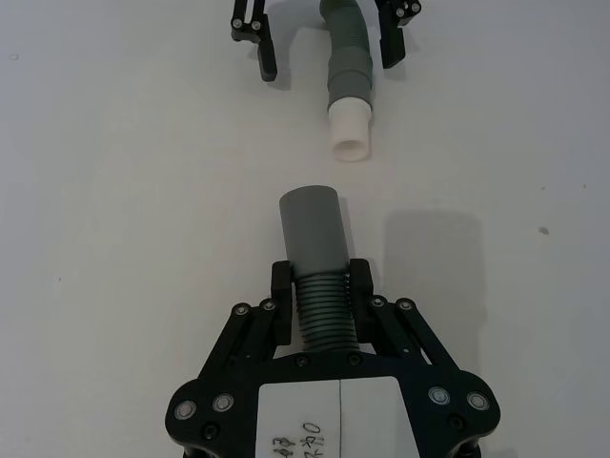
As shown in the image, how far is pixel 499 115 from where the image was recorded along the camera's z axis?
211mm

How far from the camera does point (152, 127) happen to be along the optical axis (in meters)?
0.21

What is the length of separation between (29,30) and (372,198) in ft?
0.82

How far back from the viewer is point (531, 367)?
15.4cm

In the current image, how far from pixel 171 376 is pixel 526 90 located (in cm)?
24.3

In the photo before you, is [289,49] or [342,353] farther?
[289,49]

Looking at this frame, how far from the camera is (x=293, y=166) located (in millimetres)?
199

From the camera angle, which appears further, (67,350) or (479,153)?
(479,153)

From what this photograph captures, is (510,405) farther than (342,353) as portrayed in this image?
Yes

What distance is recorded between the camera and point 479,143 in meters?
0.20

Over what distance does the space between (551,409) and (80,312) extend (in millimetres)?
203

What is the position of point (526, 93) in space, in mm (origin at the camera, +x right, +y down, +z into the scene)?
(129, -80, 218)

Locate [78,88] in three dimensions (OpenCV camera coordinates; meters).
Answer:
(-0.138, -0.085, 0.224)

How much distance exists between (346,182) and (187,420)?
131 millimetres

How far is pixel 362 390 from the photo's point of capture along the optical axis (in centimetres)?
10.3

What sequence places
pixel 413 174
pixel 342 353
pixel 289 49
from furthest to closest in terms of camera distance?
pixel 289 49 → pixel 413 174 → pixel 342 353

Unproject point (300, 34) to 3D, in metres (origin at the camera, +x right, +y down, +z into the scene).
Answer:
(-0.004, -0.126, 0.242)

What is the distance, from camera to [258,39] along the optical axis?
19.5cm

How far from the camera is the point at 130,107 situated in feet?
0.71

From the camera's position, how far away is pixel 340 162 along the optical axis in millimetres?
199

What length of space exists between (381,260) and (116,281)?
0.12 m

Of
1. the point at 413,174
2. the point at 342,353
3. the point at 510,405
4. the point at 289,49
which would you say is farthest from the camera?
the point at 289,49

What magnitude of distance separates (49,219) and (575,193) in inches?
10.51
